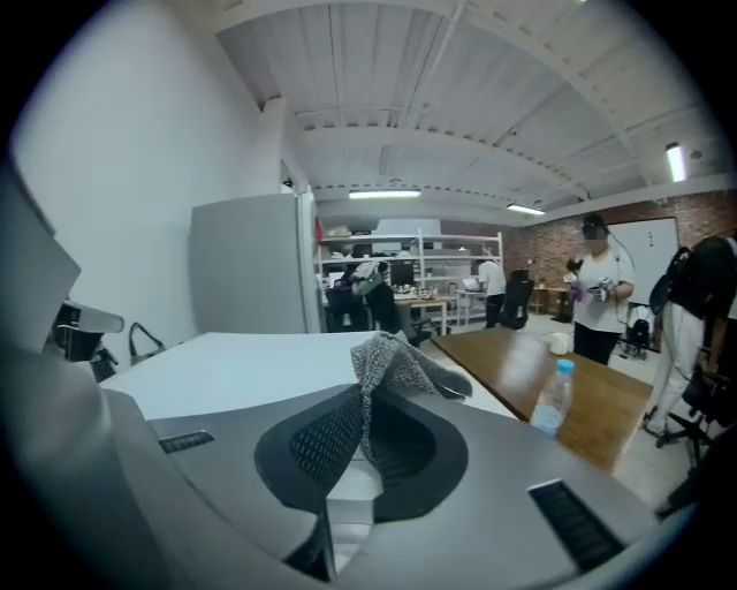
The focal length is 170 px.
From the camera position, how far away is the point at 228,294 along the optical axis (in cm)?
72.6

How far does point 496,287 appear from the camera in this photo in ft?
9.467

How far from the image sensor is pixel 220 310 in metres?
0.725

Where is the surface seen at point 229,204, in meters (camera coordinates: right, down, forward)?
(-0.666, -0.436, 0.670)

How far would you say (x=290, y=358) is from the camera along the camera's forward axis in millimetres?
295

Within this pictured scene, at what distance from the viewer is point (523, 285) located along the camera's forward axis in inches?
85.22

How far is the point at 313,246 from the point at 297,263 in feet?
0.366

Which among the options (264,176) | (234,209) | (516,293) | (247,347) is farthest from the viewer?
(516,293)

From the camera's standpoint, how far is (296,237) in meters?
0.755

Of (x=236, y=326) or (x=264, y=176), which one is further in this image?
(x=264, y=176)

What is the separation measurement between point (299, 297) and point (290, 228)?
32.6 cm

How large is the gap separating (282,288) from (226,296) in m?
0.303

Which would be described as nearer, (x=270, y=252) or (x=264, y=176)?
(x=270, y=252)

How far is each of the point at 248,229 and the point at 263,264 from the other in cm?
18.5

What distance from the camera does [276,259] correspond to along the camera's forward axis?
29.60 inches

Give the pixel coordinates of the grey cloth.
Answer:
(393, 364)

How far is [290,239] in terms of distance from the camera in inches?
29.57

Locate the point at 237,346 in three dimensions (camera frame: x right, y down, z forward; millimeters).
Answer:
(-290, 119, 334)
